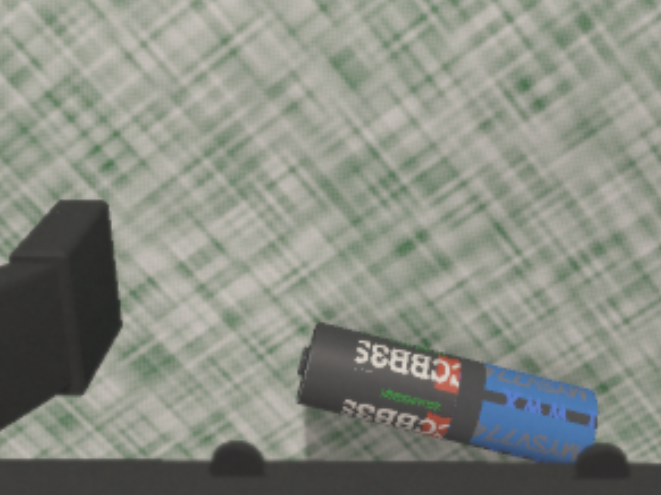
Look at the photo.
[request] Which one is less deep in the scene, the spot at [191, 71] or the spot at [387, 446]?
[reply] Going with the spot at [191, 71].
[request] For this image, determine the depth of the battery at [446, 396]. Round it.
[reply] 8 inches.
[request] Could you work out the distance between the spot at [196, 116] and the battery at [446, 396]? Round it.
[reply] I'd say 3 inches.
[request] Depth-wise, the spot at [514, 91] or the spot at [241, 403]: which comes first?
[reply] The spot at [514, 91].
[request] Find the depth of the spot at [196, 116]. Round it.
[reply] It's about 8 inches away.
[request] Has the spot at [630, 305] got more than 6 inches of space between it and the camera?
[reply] Yes
